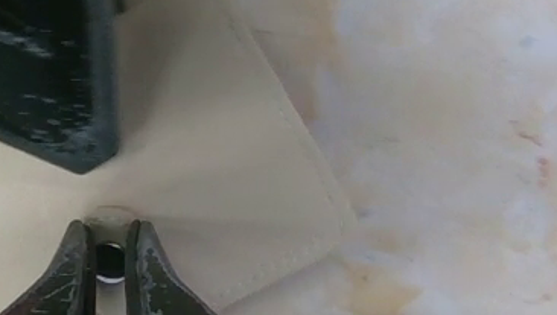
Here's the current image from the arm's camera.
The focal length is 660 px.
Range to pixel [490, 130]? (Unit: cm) 19.0 centimetres
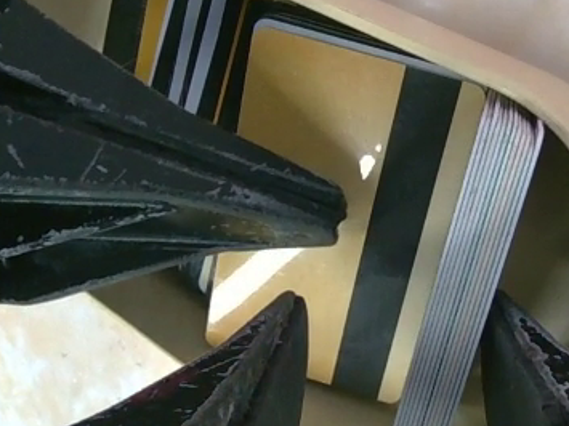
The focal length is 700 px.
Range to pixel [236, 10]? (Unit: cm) 17.6 centimetres
